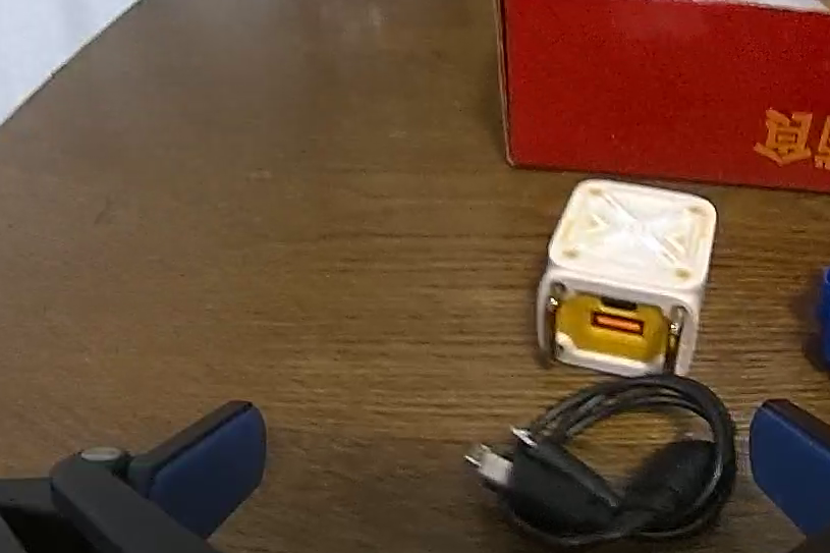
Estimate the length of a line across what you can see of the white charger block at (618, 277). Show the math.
Physical size ≈ 3.8 cm
Opposite edges: (547, 265), (704, 293)
Apparent size = sqrt((704 - 547)^2 + (293 - 265)^2) = 159 px
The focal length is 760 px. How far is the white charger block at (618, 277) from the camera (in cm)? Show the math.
Depth = focal length * physical size / apparent size = 760 * 3.8 / 159 = 18.2 cm
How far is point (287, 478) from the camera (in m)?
0.171
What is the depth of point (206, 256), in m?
0.240
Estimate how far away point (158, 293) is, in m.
0.225
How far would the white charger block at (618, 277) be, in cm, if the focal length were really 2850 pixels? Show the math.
Depth = focal length * physical size / apparent size = 2850 * 3.8 / 159 = 68.1 cm
